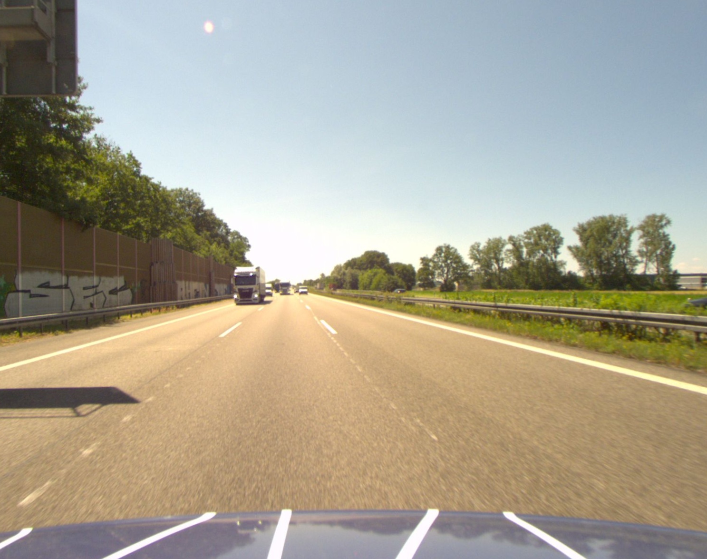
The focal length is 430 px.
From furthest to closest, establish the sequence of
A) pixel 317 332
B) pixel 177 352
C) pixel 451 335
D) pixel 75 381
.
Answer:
pixel 317 332
pixel 451 335
pixel 177 352
pixel 75 381

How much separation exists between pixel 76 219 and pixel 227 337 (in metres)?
14.8

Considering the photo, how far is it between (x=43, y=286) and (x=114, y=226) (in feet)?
83.0

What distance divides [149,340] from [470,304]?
43.7 ft

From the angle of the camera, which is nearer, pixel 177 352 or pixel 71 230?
pixel 177 352

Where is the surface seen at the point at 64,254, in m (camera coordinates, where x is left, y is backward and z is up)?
(16.44, -22.30, 1.44)

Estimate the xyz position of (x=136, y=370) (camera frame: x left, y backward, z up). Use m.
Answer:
(4.68, -8.59, -1.95)

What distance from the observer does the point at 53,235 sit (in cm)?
2128

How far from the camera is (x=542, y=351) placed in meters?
10.8

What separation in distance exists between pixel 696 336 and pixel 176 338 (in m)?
13.7

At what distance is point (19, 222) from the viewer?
60.2 ft

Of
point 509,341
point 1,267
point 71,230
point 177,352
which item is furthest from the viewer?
point 71,230

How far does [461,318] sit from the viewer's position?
1915 centimetres

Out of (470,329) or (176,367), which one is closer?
(176,367)

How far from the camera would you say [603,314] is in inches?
480

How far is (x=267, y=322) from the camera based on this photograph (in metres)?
20.6

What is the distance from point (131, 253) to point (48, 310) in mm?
12816

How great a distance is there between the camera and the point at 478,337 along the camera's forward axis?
45.0ft

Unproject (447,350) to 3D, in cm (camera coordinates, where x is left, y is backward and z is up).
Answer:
(-221, -1112, -178)

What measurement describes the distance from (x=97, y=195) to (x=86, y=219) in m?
22.1

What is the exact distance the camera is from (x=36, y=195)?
82.4 ft

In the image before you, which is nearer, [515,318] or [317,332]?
[317,332]

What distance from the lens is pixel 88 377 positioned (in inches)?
303
